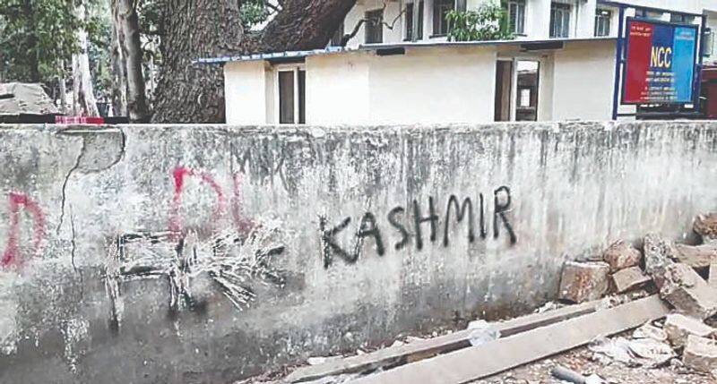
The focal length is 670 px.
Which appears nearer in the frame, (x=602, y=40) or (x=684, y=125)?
(x=684, y=125)

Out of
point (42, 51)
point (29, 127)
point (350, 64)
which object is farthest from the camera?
point (42, 51)

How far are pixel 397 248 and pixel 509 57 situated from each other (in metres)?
6.24

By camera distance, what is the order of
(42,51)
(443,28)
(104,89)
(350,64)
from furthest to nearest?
(104,89), (42,51), (443,28), (350,64)

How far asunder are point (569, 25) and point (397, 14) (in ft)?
16.7

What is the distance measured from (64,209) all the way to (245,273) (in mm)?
1084

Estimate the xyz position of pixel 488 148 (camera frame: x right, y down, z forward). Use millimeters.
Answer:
(962, -324, 4977)

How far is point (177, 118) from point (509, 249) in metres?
7.32

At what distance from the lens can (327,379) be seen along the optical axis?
3.97 metres

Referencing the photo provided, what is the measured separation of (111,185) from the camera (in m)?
3.49

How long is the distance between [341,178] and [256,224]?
0.65 meters

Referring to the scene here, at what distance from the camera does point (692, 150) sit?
6.45 metres

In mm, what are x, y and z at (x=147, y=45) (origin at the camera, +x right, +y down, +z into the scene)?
(-5666, -3945, 18109)

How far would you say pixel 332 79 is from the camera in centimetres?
917

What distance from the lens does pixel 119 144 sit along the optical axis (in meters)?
3.51

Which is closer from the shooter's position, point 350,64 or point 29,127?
point 29,127

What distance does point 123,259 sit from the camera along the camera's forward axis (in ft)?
11.7

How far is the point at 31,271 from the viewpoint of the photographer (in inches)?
131

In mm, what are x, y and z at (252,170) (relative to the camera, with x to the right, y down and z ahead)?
(-621, -126, 3947)

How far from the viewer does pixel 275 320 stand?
4156 millimetres

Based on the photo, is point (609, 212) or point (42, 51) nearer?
point (609, 212)

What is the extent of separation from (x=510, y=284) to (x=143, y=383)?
2.86 m

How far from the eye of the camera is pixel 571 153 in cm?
546
